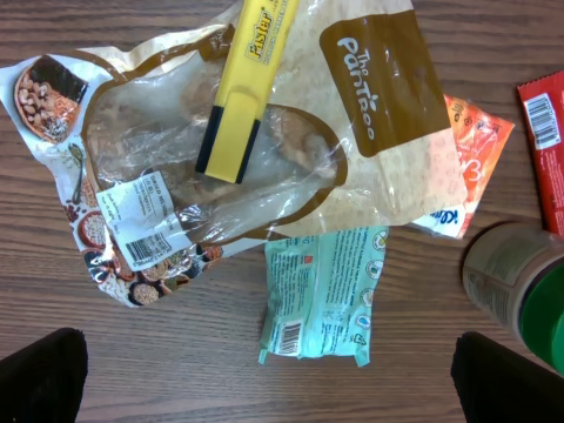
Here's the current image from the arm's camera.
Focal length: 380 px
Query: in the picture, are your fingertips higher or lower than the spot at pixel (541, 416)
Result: The fingertips are higher in the picture.
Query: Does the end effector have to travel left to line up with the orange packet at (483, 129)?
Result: no
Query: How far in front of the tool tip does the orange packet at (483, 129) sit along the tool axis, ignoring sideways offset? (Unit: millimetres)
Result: Something like 145 mm.
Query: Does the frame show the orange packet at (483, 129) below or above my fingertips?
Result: In the frame, the orange packet at (483, 129) is above the fingertips.
